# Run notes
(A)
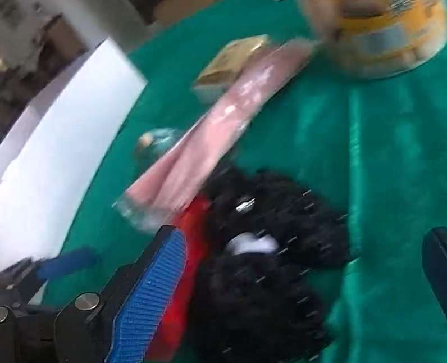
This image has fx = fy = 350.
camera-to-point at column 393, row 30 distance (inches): 7.8
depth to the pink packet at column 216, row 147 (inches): 10.2
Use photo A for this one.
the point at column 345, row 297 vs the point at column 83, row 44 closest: point at column 345, row 297
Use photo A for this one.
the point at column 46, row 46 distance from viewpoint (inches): 154.1
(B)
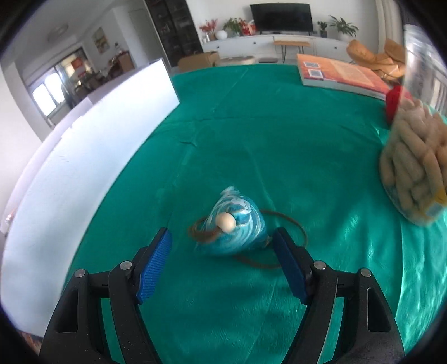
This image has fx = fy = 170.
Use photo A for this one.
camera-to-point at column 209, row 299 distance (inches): 6.7
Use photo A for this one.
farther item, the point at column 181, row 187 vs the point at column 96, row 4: point at column 96, row 4
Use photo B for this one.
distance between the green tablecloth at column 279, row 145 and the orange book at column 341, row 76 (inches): 9.6
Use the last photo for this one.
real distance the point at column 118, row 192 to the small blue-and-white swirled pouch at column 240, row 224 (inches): 7.0
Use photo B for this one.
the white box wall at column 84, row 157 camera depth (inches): 6.6
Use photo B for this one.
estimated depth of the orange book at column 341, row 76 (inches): 8.8
